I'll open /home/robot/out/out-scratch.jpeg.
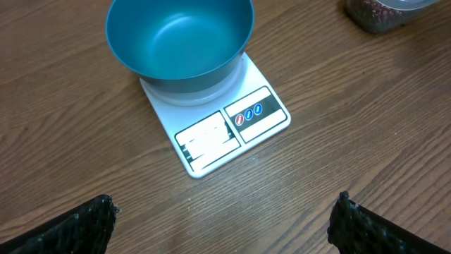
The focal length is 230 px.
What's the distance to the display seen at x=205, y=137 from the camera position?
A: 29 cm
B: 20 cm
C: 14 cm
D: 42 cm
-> A
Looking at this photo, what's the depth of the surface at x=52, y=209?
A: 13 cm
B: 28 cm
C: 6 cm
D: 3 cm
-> B
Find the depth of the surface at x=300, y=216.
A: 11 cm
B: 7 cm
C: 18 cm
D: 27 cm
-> D
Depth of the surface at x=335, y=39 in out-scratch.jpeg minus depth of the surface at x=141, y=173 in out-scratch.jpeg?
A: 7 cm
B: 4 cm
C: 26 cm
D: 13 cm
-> A
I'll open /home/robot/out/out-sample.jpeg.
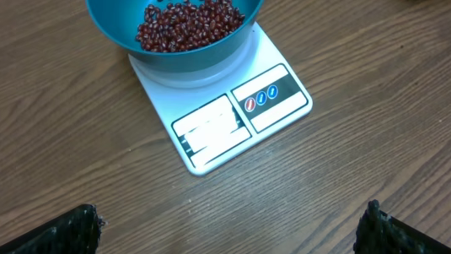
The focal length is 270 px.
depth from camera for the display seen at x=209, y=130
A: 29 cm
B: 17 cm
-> A
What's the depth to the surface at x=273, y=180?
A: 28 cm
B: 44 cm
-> A
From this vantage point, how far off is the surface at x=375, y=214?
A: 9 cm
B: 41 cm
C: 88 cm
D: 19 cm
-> A
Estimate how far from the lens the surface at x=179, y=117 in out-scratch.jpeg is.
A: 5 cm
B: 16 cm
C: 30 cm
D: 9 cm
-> C
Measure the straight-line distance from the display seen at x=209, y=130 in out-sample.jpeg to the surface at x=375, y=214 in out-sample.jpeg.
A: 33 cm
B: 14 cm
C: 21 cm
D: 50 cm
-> C
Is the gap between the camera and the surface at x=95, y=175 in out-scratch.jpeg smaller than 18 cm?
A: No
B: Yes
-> A
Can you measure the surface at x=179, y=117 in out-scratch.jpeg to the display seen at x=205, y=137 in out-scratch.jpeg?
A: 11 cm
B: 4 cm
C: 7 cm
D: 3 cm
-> B
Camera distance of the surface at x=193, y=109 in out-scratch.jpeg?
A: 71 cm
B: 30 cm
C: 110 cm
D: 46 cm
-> B
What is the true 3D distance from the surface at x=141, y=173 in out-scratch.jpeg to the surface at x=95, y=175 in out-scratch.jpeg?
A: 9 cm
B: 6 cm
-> B
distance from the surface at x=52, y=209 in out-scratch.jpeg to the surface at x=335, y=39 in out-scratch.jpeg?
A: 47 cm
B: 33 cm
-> A
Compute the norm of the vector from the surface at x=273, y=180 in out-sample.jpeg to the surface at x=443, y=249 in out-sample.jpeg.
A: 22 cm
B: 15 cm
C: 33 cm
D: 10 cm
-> A
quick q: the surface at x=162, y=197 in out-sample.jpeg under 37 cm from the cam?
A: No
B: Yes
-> B
